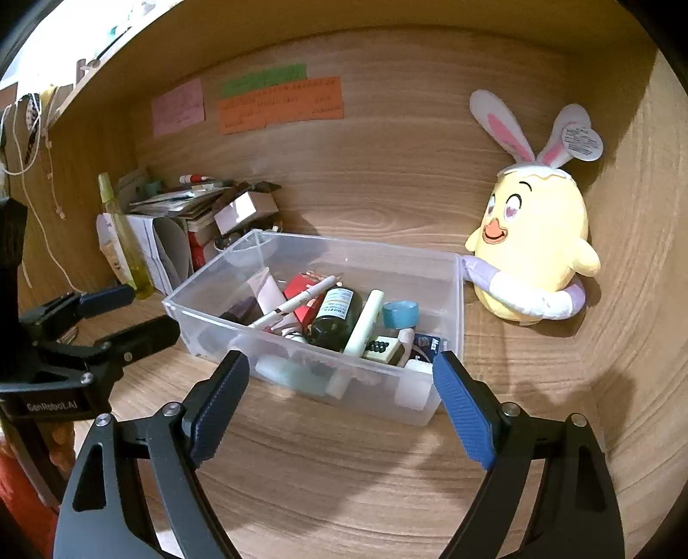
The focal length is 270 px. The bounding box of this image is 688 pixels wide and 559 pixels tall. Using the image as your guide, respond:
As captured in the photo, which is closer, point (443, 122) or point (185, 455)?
point (185, 455)

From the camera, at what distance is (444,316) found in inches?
10.97

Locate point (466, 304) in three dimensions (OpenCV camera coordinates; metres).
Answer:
(0.157, 0.023, 0.301)

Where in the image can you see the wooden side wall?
(636, 257)

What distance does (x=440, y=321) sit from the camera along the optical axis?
28.1cm

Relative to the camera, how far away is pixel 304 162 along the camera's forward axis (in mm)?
358

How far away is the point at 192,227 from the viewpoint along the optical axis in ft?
1.125

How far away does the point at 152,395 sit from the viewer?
0.211 metres

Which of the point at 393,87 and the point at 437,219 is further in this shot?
the point at 437,219

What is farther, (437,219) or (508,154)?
(437,219)

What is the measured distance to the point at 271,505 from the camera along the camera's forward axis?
0.136 metres

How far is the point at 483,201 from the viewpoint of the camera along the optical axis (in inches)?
12.54

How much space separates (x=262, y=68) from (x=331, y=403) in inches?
17.18

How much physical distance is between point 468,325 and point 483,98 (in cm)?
27.3

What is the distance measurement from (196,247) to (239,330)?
244 millimetres

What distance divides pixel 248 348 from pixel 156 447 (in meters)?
0.149

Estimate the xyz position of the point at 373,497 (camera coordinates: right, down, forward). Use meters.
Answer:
(0.024, 0.146, 0.140)

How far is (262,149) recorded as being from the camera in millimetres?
360
